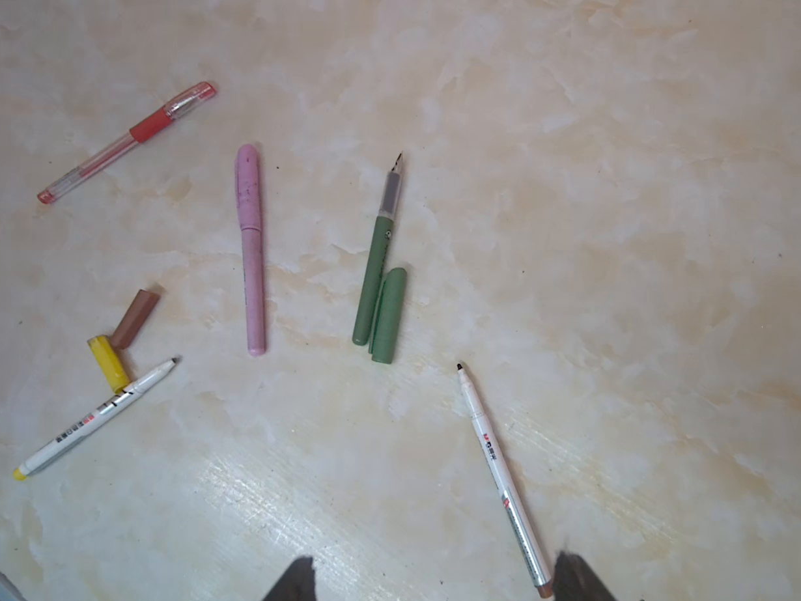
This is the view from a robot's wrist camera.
If the yellow cap @ <109, 363> switched sides relative to the gripper, would it end up on the camera's right? Return JSON. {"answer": "yes"}
Looking at a transparency of this image from its reverse side, is the red pen @ <127, 141> to the right or left? Return JSON. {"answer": "right"}
Panning a tight window horizontally from the lilac pen @ <249, 249> toward the dark green cap @ <389, 317>: is that a pan to the right or left? Return JSON. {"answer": "right"}
If the lilac pen @ <249, 249> stays put and the dark green cap @ <389, 317> is nudged so they separate, which way is the dark green cap @ <389, 317> nudged, right or left, as the camera sees it? Return JSON. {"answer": "right"}
To check whether a tray fits between them, you run a ruler from the dark green pen @ <378, 249> toward the yellow cap @ <109, 363>. Which way in the picture does it point, left or right? Return JSON. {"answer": "left"}
If you were aiming the camera, would you swing it right or left to put the red pen @ <127, 141> dead centre? Return JSON. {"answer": "left"}
